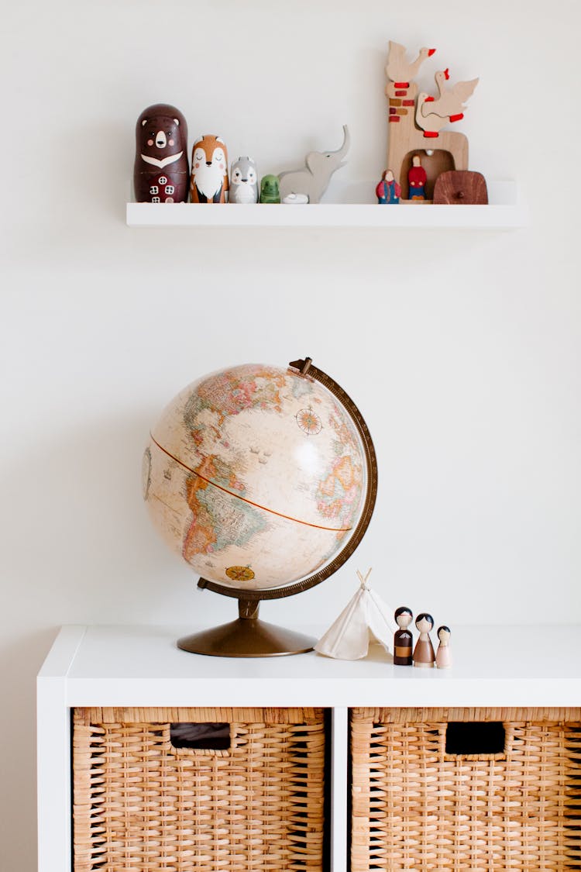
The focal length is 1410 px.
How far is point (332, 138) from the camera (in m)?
2.115
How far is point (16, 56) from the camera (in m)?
2.088
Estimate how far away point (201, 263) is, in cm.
210.8
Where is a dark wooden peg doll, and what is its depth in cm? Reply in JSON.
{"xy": [161, 156], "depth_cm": 199.2}
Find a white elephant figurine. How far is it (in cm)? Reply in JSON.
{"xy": [314, 173], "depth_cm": 206.4}
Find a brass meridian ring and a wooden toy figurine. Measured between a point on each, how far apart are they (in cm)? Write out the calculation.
Brass meridian ring: at (365, 513), depth: about 195.8 cm
Wooden toy figurine: at (421, 123), depth: about 209.0 cm
Difference in the image plane: about 57.8 cm
Depth difference = 209.0 - 195.8 = 13.2 cm
Distance = sqrt(difference in the image plane^2 + depth difference^2) = sqrt(57.8^2 + 13.2^2) = 59.3 cm
